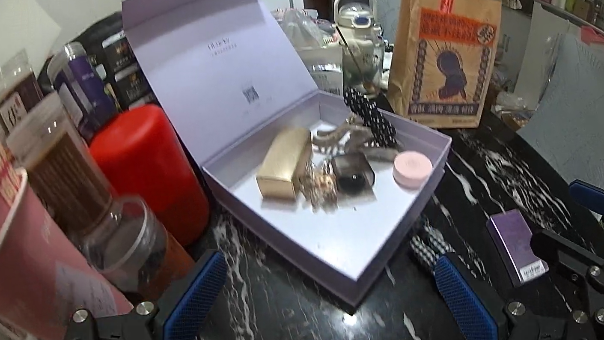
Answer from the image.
will need to grip the pink round compact, how wide is it
Roughly is fine. Answer: 0.05 metres.
What is the depth value of the checked hair clip at 430,247? Roughly is fine. Answer: 0.24 metres.
How far from the camera would you say the brown paper bag is? Roughly is fine. Answer: 0.33 metres.
For the pink round compact and the purple card packet, whose distance to the camera is larger? Answer: The pink round compact.
